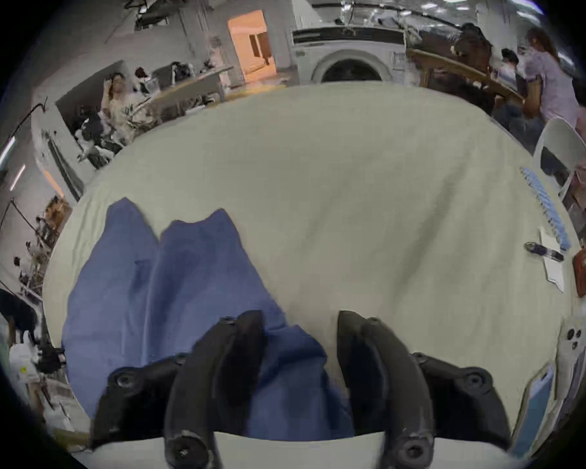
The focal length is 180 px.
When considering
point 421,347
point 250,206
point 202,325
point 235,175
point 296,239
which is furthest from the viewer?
point 235,175

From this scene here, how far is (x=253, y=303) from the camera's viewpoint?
0.435 feet

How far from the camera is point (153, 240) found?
7.46 inches

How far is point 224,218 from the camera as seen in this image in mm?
184

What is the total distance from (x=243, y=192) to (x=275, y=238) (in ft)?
0.28

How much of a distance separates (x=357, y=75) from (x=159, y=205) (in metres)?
1.09

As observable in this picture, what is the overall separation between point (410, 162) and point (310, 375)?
0.26 meters

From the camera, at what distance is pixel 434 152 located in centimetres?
20.5

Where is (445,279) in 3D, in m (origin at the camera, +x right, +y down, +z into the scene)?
(0.126, 0.038, 0.115)

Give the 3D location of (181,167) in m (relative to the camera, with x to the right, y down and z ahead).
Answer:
(-0.226, -0.133, 0.311)

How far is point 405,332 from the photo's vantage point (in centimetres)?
10.3

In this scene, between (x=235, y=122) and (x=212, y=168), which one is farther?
(x=235, y=122)

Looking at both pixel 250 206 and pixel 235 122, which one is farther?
pixel 235 122

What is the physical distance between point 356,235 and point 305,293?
0.07m

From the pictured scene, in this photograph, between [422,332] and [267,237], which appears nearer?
[422,332]

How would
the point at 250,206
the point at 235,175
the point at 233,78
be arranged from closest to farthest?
the point at 250,206 → the point at 235,175 → the point at 233,78

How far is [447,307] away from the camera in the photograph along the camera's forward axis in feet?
0.34

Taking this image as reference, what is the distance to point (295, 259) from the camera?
15.5 centimetres

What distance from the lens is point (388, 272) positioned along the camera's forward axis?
0.13 metres

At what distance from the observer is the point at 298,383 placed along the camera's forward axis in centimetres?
8.8

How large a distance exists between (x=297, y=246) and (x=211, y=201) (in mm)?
137

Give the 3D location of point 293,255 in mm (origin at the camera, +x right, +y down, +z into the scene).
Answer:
(0, 18, 157)

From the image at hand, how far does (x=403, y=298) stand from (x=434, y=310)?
0.095 feet
